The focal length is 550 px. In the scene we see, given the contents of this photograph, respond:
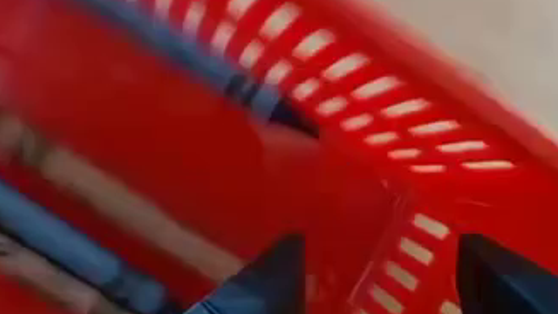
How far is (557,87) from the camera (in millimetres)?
148

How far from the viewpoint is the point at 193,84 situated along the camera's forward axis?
149 mm

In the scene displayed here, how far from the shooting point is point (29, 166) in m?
0.149

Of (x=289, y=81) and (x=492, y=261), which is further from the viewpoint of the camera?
(x=289, y=81)

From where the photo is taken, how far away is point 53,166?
149 mm

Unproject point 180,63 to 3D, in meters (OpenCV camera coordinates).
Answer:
(-0.025, -0.024, 0.149)

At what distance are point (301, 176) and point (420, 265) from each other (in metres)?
0.040

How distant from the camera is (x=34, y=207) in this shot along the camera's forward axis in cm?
14.9

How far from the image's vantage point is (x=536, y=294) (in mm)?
75

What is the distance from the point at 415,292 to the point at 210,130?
0.228ft

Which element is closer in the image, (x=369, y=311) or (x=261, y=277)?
(x=261, y=277)

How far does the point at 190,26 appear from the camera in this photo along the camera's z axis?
0.149 metres

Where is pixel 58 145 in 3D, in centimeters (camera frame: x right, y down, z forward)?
(-5.6, -0.3, 14.9)

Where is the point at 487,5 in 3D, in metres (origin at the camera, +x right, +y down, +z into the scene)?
(0.058, -0.042, 0.150)

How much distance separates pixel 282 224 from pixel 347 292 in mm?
25

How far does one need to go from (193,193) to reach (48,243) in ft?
0.125

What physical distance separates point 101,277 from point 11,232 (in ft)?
0.083

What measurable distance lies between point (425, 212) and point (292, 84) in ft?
0.163

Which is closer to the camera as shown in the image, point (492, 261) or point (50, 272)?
point (492, 261)

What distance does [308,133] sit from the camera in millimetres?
149

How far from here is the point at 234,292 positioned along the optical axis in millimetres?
79
